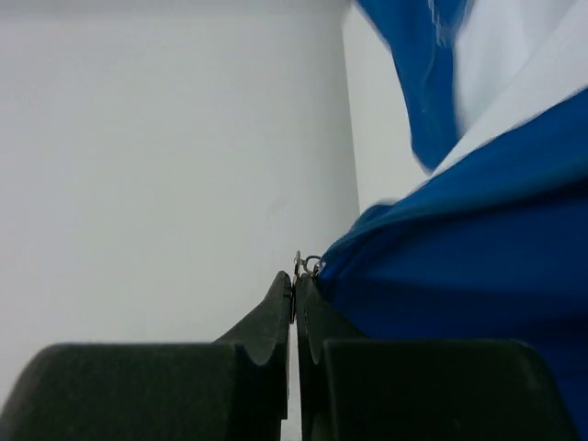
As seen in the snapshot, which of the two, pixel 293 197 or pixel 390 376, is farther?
pixel 293 197

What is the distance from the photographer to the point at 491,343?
3.4 centimetres

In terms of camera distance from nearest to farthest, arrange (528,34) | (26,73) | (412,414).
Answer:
(412,414)
(528,34)
(26,73)

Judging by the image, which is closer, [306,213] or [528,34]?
[528,34]

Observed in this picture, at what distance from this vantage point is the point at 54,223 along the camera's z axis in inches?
28.26

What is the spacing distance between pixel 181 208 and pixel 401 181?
1.517ft

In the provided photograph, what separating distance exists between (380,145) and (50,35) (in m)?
0.692

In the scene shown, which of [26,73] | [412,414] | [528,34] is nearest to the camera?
[412,414]

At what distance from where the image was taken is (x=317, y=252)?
795 mm

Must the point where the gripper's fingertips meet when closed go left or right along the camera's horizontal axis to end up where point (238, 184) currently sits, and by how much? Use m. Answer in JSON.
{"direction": "left", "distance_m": 0.126}

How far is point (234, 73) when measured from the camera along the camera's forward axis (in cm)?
77.2

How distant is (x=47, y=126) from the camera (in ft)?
2.348

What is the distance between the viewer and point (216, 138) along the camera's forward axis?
30.25 inches

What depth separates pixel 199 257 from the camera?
0.764 metres

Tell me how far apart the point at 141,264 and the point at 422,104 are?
0.617 meters

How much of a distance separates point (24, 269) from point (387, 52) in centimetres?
77.8

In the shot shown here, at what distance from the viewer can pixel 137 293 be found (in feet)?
2.433

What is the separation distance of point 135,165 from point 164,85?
17.9 cm

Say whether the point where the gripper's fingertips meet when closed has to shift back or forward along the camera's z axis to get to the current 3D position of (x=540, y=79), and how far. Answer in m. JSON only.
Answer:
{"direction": "forward", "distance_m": 0.092}

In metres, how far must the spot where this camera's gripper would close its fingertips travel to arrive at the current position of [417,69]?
0.346

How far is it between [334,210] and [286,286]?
26.72 inches

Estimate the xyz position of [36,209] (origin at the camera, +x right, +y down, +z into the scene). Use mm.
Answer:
(-523, -28, 713)

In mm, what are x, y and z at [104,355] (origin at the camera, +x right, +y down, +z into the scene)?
(-18, 12, 34)

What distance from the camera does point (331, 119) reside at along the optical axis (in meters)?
0.791

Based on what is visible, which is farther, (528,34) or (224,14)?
(224,14)

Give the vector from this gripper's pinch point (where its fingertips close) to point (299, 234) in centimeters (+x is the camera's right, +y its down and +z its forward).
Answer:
(0.3, 0.2, 64.1)

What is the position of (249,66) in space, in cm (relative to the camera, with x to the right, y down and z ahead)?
(-10.6, -33.7, 77.5)
